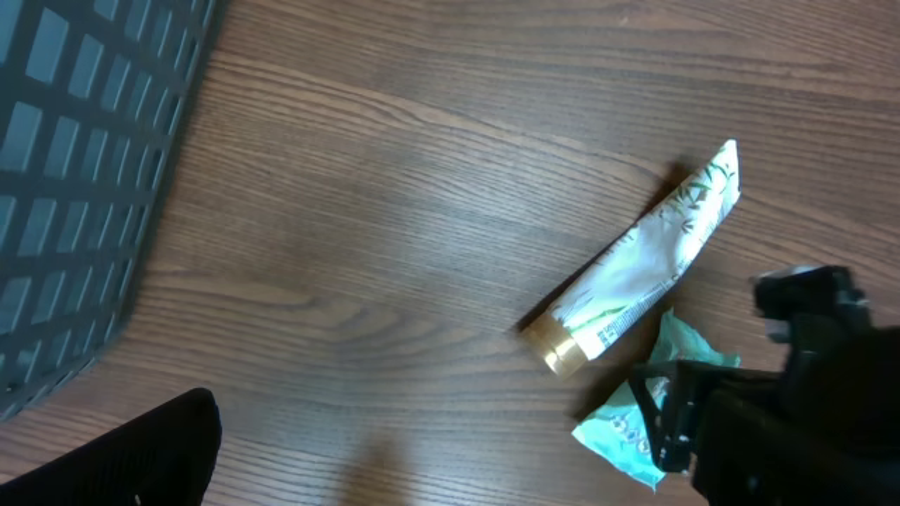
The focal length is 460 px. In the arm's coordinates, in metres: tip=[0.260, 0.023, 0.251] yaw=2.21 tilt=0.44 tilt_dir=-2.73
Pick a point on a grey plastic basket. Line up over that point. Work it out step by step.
Grey plastic basket: pixel (104, 58)
Going straight down, the gripper lands at: (415, 289)
Offset right in the picture ≈ -0.150 m
Offset up in the picture ≈ 0.123 m
Picture right, in the arm's axes = (cos(yaw), sin(yaw)) = (cos(2.21), sin(2.21)) = (-0.597, 0.803)
Picture up, in the arm's axes = (-sin(yaw), cos(yaw)) = (-0.803, -0.597)
Move = offset right * picture right + offset up * picture up = -0.150 * (-0.597, 0.803) + 0.123 * (-0.803, -0.597) = (-0.009, -0.194) m
Target = tip + move = (0.260, 0.023) + (-0.009, -0.194) = (0.251, -0.171) m
Distance to move = sqrt((-0.009)^2 + (-0.194)^2) = 0.194 m
Already lined up (within 0.02 m)? 0.194 >= 0.02, so no
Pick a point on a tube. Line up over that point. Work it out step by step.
Tube: pixel (639, 267)
Going straight down, the gripper lands at: (415, 289)
Offset right in the picture ≈ 0.164 m
Offset up in the picture ≈ 0.019 m
Picture right, in the arm's axes = (cos(yaw), sin(yaw)) = (cos(2.21), sin(2.21)) = (-0.597, 0.803)
Picture up, in the arm's axes = (-sin(yaw), cos(yaw)) = (-0.803, -0.597)
Move = offset right * picture right + offset up * picture up = 0.164 * (-0.597, 0.803) + 0.019 * (-0.803, -0.597) = (-0.113, 0.120) m
Target = tip + move = (0.260, 0.023) + (-0.113, 0.120) = (0.147, 0.143) m
Distance to move = sqrt((-0.113)^2 + 0.120^2) = 0.165 m
Already lined up (within 0.02 m)? 0.165 >= 0.02, so no
